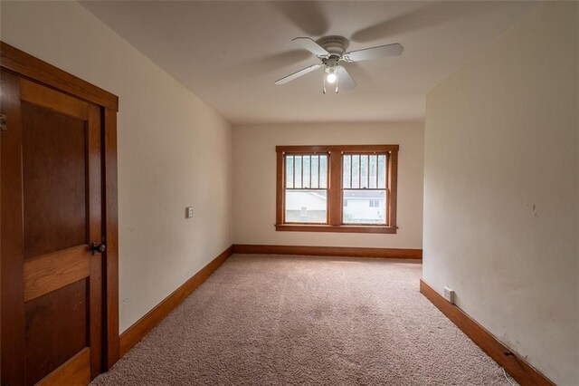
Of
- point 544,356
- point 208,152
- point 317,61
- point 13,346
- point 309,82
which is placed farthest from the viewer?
point 208,152

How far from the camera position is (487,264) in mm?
2188

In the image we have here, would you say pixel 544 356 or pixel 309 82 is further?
pixel 309 82

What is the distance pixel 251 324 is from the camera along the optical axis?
255 centimetres

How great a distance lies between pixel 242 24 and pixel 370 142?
11.7ft

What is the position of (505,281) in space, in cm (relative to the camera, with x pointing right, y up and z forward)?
(160, -65, 199)

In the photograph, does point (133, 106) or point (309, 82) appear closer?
point (133, 106)

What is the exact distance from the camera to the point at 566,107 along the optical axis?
59.5 inches

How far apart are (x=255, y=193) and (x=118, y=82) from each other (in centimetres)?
328

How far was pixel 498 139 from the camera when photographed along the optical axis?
2062 mm

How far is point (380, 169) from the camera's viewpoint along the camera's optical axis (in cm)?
505

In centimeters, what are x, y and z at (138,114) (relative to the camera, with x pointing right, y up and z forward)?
(-130, 68, 233)

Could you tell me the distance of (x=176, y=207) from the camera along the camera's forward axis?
300 centimetres

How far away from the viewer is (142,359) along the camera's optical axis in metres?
2.06

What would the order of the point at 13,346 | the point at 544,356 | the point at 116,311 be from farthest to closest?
the point at 116,311, the point at 544,356, the point at 13,346

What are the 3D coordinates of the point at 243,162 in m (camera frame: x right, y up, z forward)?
(-0.88, 0.58, 5.18)

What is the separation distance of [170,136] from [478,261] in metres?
3.16

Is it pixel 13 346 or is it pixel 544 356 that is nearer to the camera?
pixel 13 346

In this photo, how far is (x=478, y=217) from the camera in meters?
2.30

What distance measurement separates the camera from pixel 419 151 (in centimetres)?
487

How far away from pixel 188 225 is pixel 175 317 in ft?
3.45

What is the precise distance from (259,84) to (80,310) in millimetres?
2596

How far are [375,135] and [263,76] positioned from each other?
281cm
